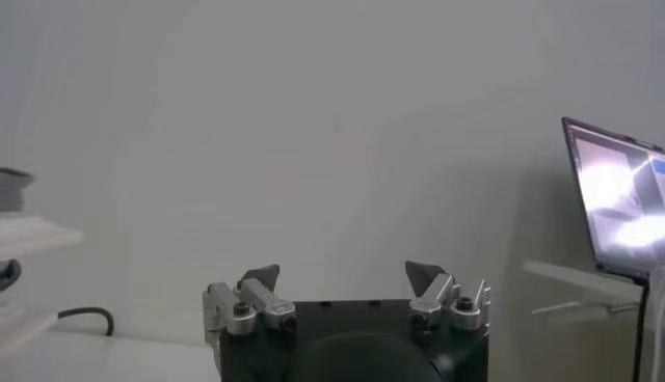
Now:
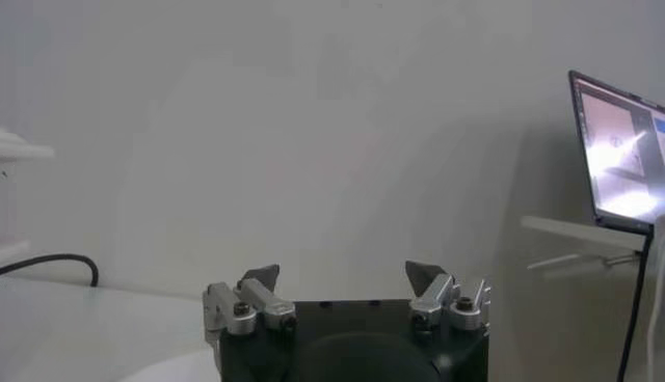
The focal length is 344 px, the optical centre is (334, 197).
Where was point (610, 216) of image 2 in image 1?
[610, 262]
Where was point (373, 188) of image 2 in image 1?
[377, 234]
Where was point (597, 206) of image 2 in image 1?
[597, 251]
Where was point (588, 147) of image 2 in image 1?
[584, 192]
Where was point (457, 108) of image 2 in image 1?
[456, 155]
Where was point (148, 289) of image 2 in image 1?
[160, 337]
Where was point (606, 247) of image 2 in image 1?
[607, 294]
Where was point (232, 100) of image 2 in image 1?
[241, 155]
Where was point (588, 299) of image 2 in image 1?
[601, 341]
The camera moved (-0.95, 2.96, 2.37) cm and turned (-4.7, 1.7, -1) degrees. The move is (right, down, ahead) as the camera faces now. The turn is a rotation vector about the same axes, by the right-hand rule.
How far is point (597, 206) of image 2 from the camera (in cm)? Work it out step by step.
In image 1: (597, 251)
Lens distortion: small
Corrected for the turn = (597, 251) rotated by (4.7, -1.7, 1) degrees = (578, 226)
Parallax in y = 226 − 206 = 20 px
Pixels from centre = 226 − 197 = 29 px
Depth = (focal length × move down − pixels from centre × move ahead) / parallax = (344 × 2.96 − 29 × 2.37) / 20 = (1018.24 − 68.73) / 20 = 949.51 / 20 = 47.5 cm
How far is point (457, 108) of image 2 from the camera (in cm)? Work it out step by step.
In image 1: (456, 155)
Lens distortion: small
Corrected for the turn = (456, 155) rotated by (4.7, -1.7, 1) degrees = (447, 129)
Parallax in y = 129 − 108 = 21 px
Pixels from centre = 129 − 197 = -68 px
Depth = (focal length × move down − pixels from centre × move ahead) / parallax = (344 × 2.96 − (-68) × 2.37) / 21 = (1018.24 − (-161.16)) / 21 = 1179.4 / 21 = 56.2 cm
